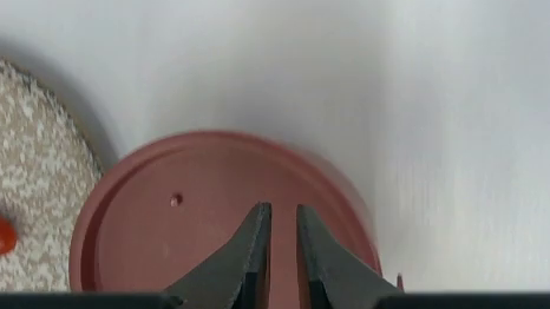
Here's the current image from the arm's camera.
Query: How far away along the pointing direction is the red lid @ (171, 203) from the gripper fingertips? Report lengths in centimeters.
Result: 3.9
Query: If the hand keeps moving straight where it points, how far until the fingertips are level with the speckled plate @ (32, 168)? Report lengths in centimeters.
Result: 12.5
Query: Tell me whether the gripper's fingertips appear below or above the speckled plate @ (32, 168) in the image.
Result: below
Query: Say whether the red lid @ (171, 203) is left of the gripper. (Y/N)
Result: Y
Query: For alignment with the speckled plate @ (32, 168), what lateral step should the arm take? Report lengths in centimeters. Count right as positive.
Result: -18.2
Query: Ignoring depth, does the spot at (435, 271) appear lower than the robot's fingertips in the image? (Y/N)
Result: Y
